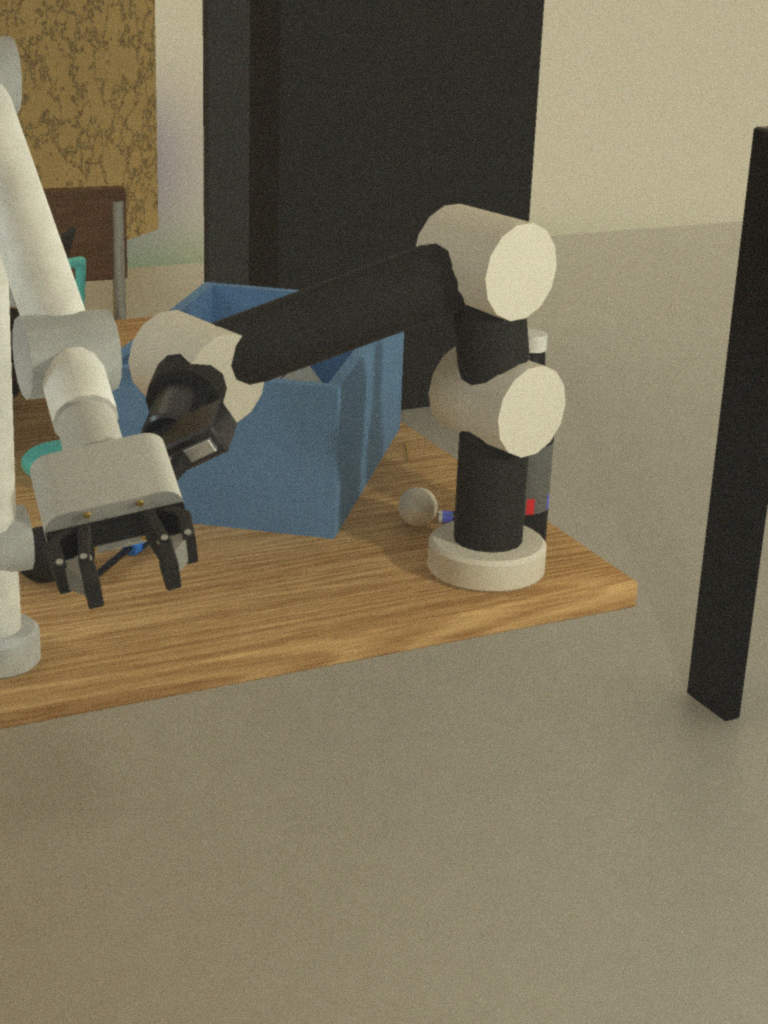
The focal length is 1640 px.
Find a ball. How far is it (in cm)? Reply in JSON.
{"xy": [418, 506], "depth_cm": 178.5}
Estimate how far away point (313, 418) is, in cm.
172.2
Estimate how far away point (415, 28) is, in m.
4.51
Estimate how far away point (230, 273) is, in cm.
435.9
